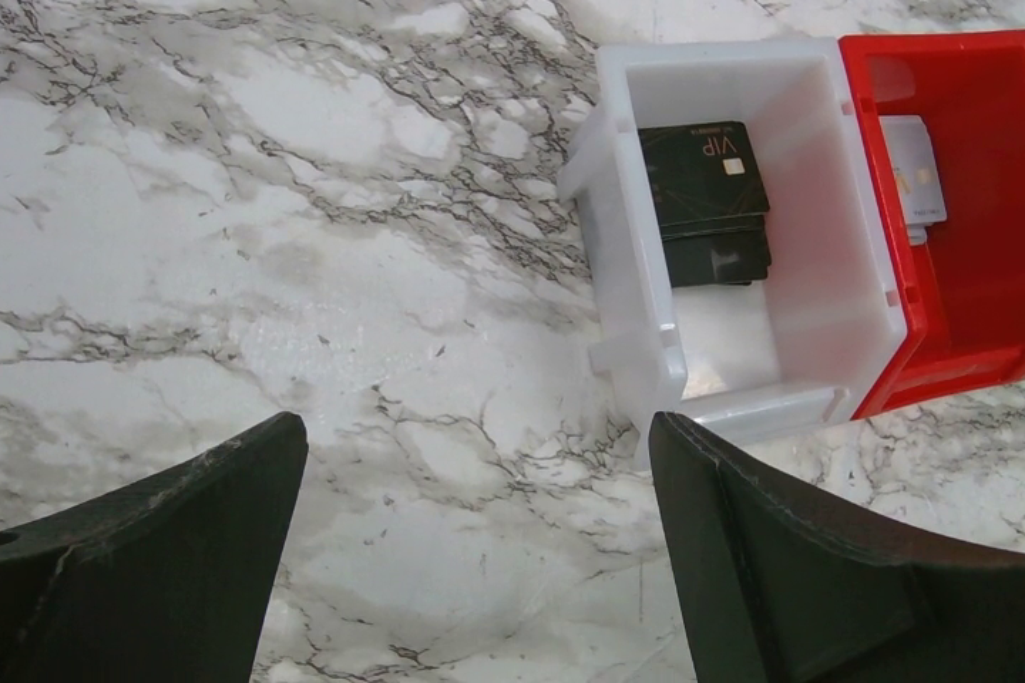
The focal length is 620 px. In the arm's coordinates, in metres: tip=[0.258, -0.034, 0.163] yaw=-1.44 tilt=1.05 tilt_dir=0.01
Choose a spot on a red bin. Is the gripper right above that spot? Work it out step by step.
Red bin: pixel (997, 285)
Where the gripper would land: (423, 438)
Error right in the picture ≈ 0.310 m
Error up in the picture ≈ 0.085 m
Picture right, in the arm's axes = (cos(yaw), sin(yaw)) = (cos(-1.44), sin(-1.44)) = (0.130, -0.991)
Picture up, in the arm's axes = (-sin(yaw), cos(yaw)) = (0.991, 0.130)
Move = error right × picture right + error up × picture up = 0.310 × (0.130, -0.991) + 0.085 × (0.991, 0.130) = (0.125, -0.296) m
New position = tip + move = (0.258, -0.034) + (0.125, -0.296) = (0.383, -0.330) m
Distance to move = √(0.125² + (-0.296)²) = 0.321 m
Lined up (within 0.02 m)? 0.321 ≥ 0.02, so no
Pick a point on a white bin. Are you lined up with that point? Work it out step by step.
White bin: pixel (641, 356)
Where the gripper would land: (423, 438)
Error right in the picture ≈ 0.086 m
Error up in the picture ≈ 0.034 m
Picture right, in the arm's axes = (cos(yaw), sin(yaw)) = (cos(-1.44), sin(-1.44)) = (0.130, -0.991)
Picture up, in the arm's axes = (-sin(yaw), cos(yaw)) = (0.991, 0.130)
Move = error right × picture right + error up × picture up = 0.086 × (0.130, -0.991) + 0.034 × (0.991, 0.130) = (0.045, -0.081) m
New position = tip + move = (0.258, -0.034) + (0.045, -0.081) = (0.303, -0.115) m
Distance to move = √(0.045² + (-0.081)²) = 0.093 m
Lined up (within 0.02 m)? 0.093 ≥ 0.02, so no
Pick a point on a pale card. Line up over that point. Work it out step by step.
Pale card: pixel (914, 171)
Where the gripper would land: (423, 438)
Error right in the picture ≈ 0.276 m
Error up in the picture ≈ 0.154 m
Picture right, in the arm's axes = (cos(yaw), sin(yaw)) = (cos(-1.44), sin(-1.44)) = (0.130, -0.991)
Picture up, in the arm's axes = (-sin(yaw), cos(yaw)) = (0.991, 0.130)
Move = error right × picture right + error up × picture up = 0.276 × (0.130, -0.991) + 0.154 × (0.991, 0.130) = (0.188, -0.253) m
New position = tip + move = (0.258, -0.034) + (0.188, -0.253) = (0.446, -0.287) m
Distance to move = √(0.188² + (-0.253)²) = 0.315 m
Lined up before the move (within 0.02 m)? 0.315 ≥ 0.02, so no
